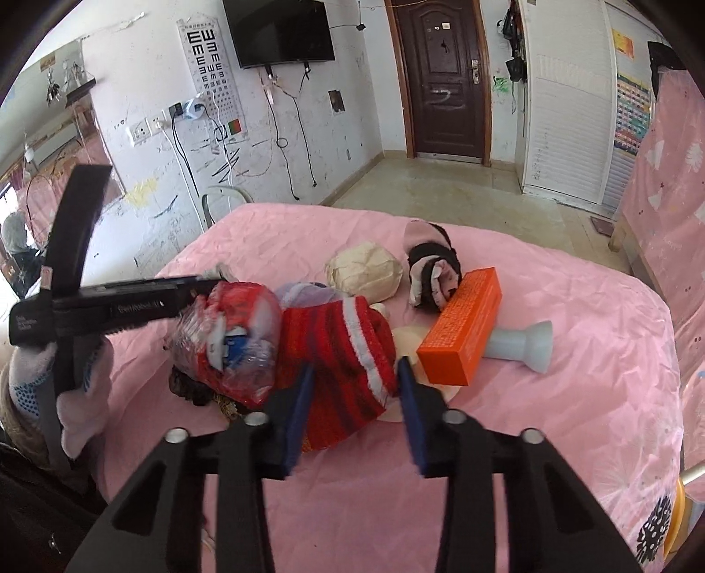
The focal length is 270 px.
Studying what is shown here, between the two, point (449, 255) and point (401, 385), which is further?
point (449, 255)

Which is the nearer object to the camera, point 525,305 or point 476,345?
point 476,345

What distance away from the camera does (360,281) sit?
0.603 feet

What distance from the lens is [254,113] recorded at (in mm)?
1093

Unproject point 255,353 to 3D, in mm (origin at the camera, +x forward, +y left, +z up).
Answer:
(109, 42, -23)

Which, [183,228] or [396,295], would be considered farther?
[183,228]

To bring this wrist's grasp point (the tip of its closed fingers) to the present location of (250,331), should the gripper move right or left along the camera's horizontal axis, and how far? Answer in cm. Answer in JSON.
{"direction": "left", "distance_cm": 4.6}

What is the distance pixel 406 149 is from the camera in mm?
2520

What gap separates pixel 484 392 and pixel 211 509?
0.177 meters

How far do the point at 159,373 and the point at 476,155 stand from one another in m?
2.978

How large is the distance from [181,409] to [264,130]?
1.487m

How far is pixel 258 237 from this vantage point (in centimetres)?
29.7

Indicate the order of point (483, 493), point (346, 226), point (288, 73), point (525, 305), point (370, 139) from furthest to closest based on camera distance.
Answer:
point (370, 139)
point (288, 73)
point (346, 226)
point (525, 305)
point (483, 493)

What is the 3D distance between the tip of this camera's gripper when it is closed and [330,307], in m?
0.035

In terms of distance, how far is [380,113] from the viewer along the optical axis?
2.336 m

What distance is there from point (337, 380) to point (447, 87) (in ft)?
9.514

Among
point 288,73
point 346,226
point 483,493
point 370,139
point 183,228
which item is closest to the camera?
point 483,493

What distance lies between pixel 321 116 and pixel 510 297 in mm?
1950

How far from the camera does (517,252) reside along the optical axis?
21.7 cm

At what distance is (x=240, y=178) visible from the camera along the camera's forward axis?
1169 millimetres

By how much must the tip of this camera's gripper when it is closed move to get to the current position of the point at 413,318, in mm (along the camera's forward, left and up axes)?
(57, -41, 24)

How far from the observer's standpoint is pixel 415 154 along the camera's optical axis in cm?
255.5

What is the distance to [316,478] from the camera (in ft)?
0.385

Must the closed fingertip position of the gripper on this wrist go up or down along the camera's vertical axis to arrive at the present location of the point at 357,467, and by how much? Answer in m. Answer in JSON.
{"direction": "down", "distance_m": 0.049}

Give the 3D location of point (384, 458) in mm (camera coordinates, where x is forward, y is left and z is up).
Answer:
(122, -16, -82)

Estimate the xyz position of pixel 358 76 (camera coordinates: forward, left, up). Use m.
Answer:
(1.850, -0.049, 2.057)

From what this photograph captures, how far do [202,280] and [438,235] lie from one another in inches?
7.10
